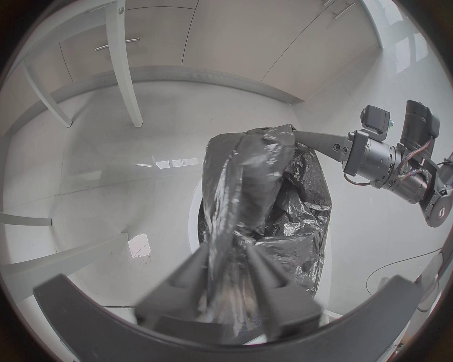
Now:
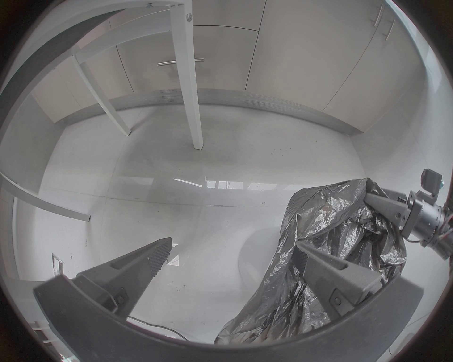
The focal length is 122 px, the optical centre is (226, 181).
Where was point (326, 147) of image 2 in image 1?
[266, 114]
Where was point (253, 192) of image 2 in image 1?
[195, 159]
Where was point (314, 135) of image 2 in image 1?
[254, 104]
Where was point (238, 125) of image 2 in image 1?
[177, 99]
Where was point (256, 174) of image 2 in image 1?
[196, 142]
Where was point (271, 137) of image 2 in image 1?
[210, 107]
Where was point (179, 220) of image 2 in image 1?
[130, 197]
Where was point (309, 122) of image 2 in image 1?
[250, 92]
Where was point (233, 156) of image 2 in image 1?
[173, 128]
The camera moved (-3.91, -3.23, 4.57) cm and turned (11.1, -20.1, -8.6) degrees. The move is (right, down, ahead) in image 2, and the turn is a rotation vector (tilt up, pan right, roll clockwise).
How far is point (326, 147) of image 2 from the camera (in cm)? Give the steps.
Same point in image 1: (266, 114)
Lens distortion: too large to triangulate
Depth ≈ 50.6 cm
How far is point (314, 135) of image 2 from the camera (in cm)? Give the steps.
Same point in image 1: (254, 104)
Lens distortion: too large to triangulate
Depth ≈ 52.5 cm
